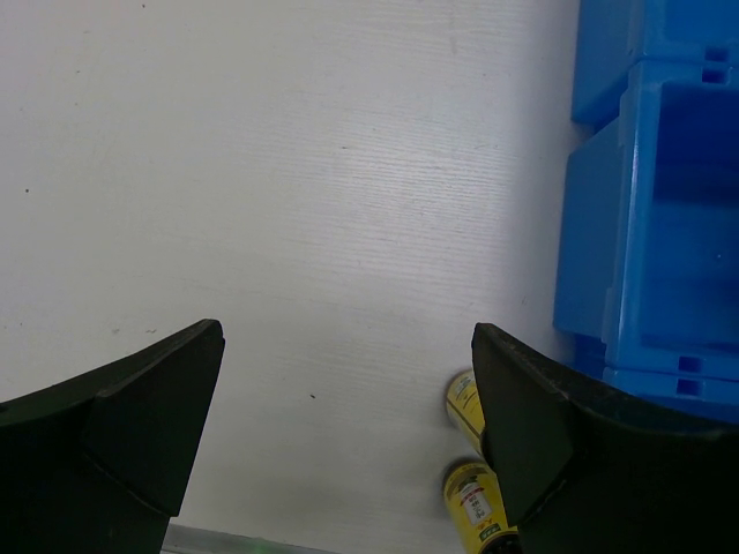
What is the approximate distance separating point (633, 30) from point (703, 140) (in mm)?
97

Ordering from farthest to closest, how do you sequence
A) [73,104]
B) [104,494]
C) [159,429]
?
[73,104], [159,429], [104,494]

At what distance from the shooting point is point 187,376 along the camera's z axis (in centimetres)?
12.3

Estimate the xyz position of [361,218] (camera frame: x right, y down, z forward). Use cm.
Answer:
(0.1, -4.6, 33.5)

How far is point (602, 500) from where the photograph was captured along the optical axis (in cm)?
6.7

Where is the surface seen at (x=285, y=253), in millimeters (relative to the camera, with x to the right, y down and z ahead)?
(-55, -21, 336)

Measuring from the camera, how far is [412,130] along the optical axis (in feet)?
1.101

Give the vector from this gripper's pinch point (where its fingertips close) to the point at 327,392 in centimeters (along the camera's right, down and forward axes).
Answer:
(-1.9, 6.5, 18.3)

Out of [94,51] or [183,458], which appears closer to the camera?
[183,458]

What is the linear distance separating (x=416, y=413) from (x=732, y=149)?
0.272m

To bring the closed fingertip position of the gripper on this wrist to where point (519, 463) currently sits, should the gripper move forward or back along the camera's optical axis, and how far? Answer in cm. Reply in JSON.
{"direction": "back", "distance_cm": 4.6}

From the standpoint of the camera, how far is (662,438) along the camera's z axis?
53mm

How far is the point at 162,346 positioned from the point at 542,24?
1.163 ft

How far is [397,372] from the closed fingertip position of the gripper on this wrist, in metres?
0.191

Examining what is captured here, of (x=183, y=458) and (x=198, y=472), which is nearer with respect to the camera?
(x=183, y=458)

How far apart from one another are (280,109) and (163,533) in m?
0.299

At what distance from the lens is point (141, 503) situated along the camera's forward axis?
99mm

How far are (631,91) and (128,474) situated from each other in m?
0.266

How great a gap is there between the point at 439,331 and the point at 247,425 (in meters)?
0.157

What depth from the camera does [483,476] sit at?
292 millimetres

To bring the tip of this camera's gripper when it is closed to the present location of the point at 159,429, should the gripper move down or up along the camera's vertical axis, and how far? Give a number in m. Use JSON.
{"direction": "down", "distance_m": 0.019}

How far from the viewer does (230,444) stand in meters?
0.334

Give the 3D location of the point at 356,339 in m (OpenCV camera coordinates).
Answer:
(-0.003, 0.043, 0.333)

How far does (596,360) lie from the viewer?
0.869 feet

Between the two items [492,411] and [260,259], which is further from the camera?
[260,259]

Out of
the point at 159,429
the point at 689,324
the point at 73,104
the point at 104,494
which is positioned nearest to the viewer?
the point at 104,494

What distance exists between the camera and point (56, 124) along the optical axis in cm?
34.6
